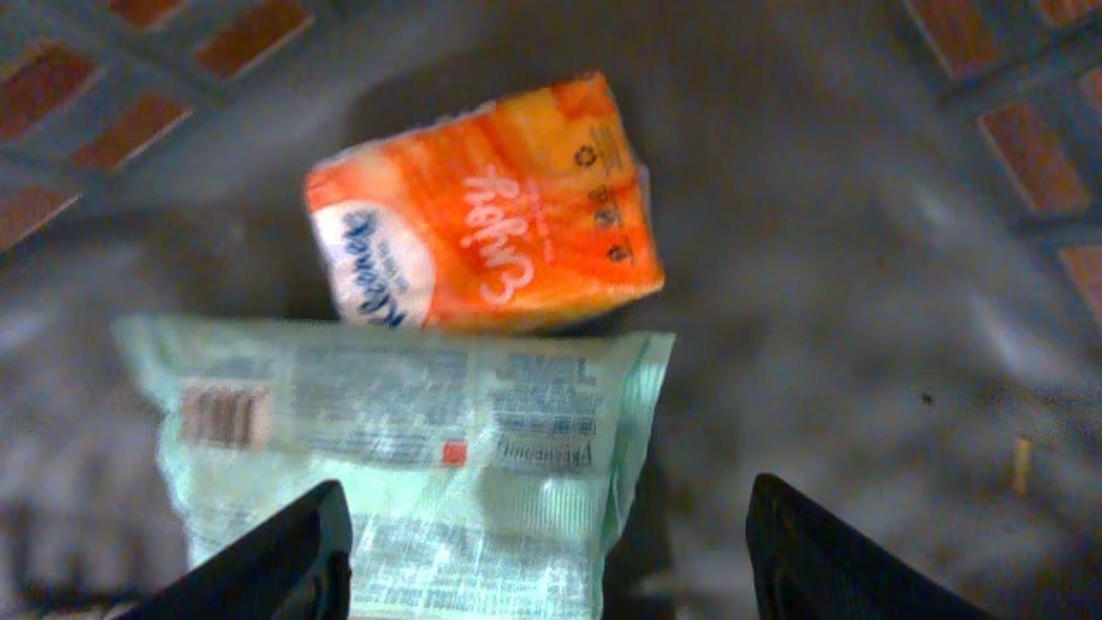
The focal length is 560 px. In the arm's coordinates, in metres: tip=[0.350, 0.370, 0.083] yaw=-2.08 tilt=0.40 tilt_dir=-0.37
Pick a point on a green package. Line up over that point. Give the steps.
Green package: at (476, 433)
Where the gripper would land: (553, 467)
Gap right in the image ~ -0.017 m
Gap up in the image ~ 0.006 m
Image right, in the arm's axes = (cos(yaw), sin(yaw)) = (cos(-2.08), sin(-2.08)) = (-0.487, -0.873)
Image up, in the arm's axes = (-sin(yaw), cos(yaw)) = (0.873, -0.487)
Move = gap right * image right + gap up * image up = -0.017 * (-0.487, -0.873) + 0.006 * (0.873, -0.487) = (0.014, 0.012) m
Goal = tip + move = (0.350, 0.370) + (0.014, 0.012) = (0.364, 0.382) m
Distance to move = sqrt(0.014**2 + 0.012**2) = 0.018 m
Already lined up (within 0.02 m)? 0.018 < 0.02, so yes
